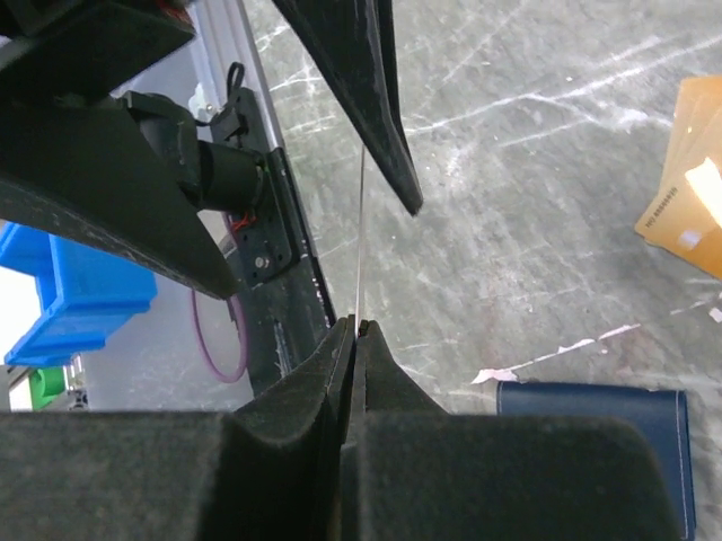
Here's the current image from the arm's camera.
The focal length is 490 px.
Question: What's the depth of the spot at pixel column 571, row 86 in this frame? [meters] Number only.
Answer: 0.304

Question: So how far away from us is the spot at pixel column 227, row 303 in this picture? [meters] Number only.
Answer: 0.518

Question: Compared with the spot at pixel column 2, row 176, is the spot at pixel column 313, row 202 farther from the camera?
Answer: yes

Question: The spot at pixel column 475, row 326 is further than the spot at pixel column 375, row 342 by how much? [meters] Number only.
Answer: 0.220

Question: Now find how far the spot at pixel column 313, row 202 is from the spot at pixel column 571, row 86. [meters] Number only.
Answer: 0.235

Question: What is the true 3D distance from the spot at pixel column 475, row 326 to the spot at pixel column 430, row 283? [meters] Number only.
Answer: 0.048

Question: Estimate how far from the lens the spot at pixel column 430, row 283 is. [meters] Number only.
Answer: 0.366

